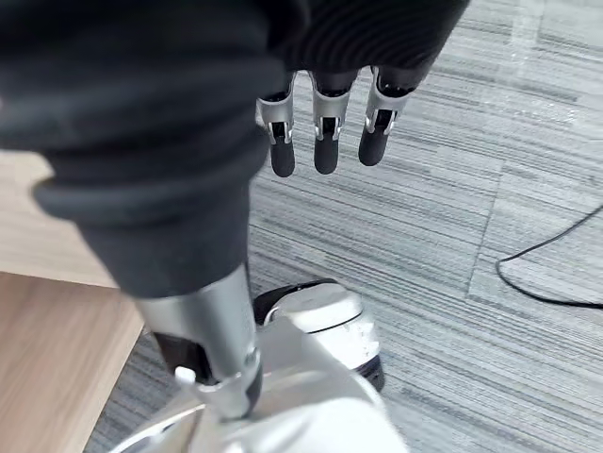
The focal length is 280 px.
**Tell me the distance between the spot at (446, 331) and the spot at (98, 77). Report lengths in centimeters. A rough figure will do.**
63

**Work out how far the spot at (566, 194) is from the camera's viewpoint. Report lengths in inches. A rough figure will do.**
23

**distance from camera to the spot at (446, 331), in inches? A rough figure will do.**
21

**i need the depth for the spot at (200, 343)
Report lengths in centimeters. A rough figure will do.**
7

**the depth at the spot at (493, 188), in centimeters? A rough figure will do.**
60

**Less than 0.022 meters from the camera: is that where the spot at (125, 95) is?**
No

